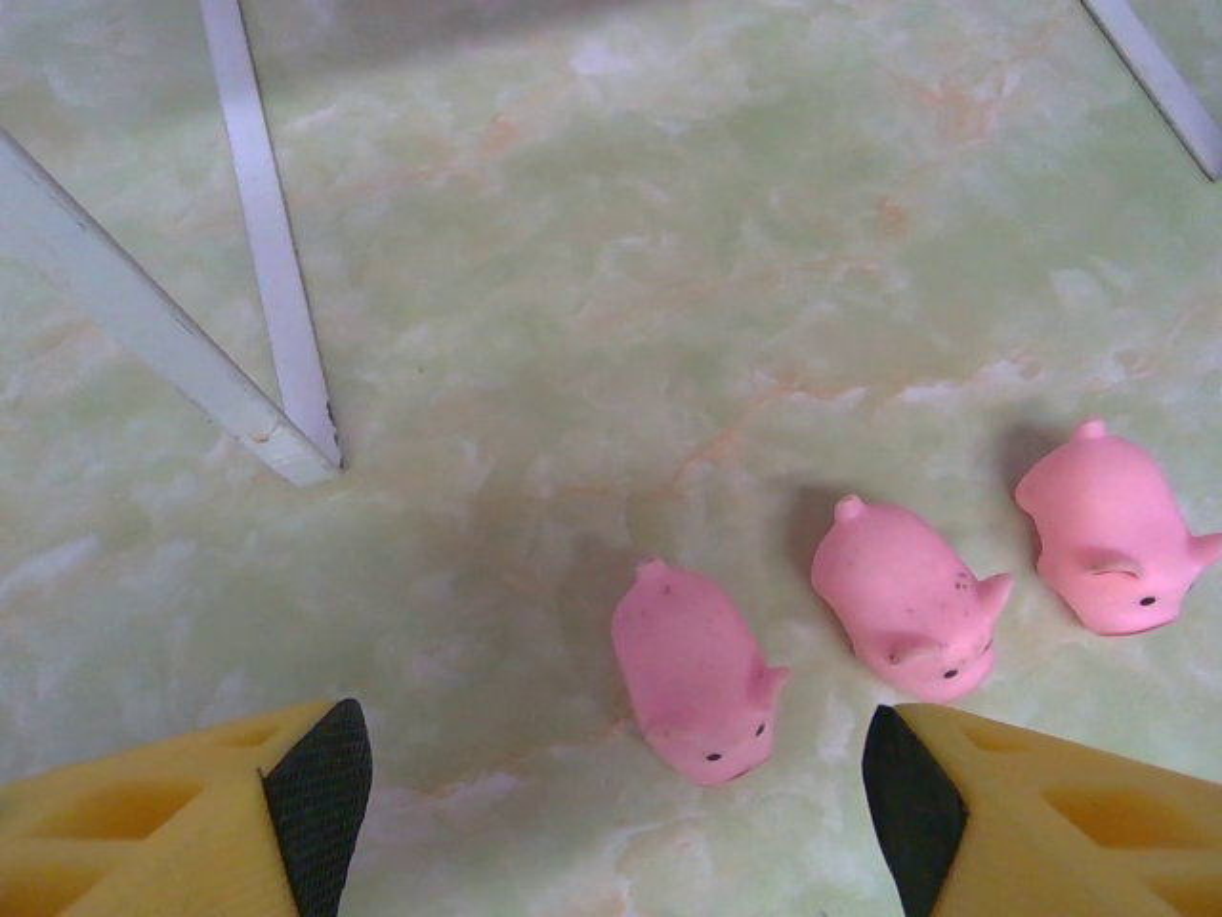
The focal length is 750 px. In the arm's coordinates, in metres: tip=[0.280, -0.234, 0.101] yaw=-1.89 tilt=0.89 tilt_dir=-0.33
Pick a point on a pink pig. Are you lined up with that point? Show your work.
Pink pig: pixel (701, 682)
Spot straight below the gripper: (611, 722)
Gap right in the picture ≈ 0.018 m
Gap up in the picture ≈ 0.007 m
Picture right, in the arm's axes = (cos(yaw), sin(yaw)) = (cos(-1.89), sin(-1.89)) = (-0.314, -0.949)
Picture up, in the arm's axes = (-sin(yaw), cos(yaw)) = (0.949, -0.314)
Move = gap right × picture right + gap up × picture up = 0.018 × (-0.314, -0.949) + 0.007 × (0.949, -0.314) = (0.001, -0.019) m
Target = tip + move = (0.280, -0.234) + (0.001, -0.019) = (0.281, -0.253) m
Length of the move = √(0.001² + (-0.019)²) = 0.019 m
Lined up (within 0.02 m)? 0.019 < 0.02, so yes
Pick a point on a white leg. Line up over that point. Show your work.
White leg: pixel (48, 230)
Spot straight below the gripper: (611, 722)
Gap right in the picture ≈ -0.077 m
Gap up in the picture ≈ 0.056 m
Picture right, in the arm's axes = (cos(yaw), sin(yaw)) = (cos(-1.89), sin(-1.89)) = (-0.314, -0.949)
Picture up, in the arm's axes = (-sin(yaw), cos(yaw)) = (0.949, -0.314)
Move = gap right × picture right + gap up × picture up = -0.077 × (-0.314, -0.949) + 0.056 × (0.949, -0.314) = (0.077, 0.055) m
Target = tip + move = (0.280, -0.234) + (0.077, 0.055) = (0.357, -0.179) m
Length of the move = √(0.077² + 0.055²) = 0.095 m
Lined up before moving (within 0.02 m)? 0.095 ≥ 0.02, so no
